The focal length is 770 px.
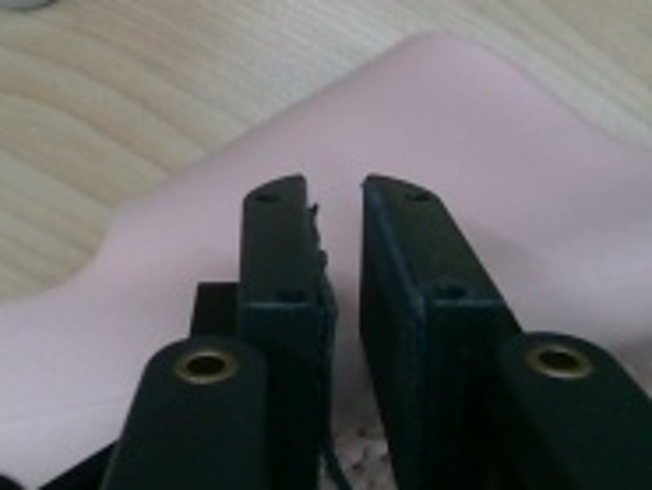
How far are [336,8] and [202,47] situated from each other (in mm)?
45

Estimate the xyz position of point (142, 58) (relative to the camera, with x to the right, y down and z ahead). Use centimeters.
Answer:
(-5.7, -5.8, 23.2)

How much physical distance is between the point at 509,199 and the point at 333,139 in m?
0.05

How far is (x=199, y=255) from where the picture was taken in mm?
210

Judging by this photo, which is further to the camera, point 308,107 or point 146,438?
point 308,107

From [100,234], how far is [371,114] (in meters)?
0.09

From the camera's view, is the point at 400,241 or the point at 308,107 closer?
the point at 400,241

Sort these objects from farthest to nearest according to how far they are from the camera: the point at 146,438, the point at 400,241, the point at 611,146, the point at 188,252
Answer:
the point at 611,146, the point at 188,252, the point at 400,241, the point at 146,438

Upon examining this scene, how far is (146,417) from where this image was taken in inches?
2.56

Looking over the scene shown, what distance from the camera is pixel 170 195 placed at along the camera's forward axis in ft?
0.72

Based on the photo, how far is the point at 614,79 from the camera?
0.25m

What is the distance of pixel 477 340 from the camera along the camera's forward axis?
0.259ft

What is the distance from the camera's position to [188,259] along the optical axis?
0.21 metres

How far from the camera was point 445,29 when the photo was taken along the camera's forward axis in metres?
0.24

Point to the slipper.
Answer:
(54,357)

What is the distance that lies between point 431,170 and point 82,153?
0.10 metres

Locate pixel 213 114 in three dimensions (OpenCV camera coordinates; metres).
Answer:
(-0.035, -0.040, 0.231)

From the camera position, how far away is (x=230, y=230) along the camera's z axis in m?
0.21
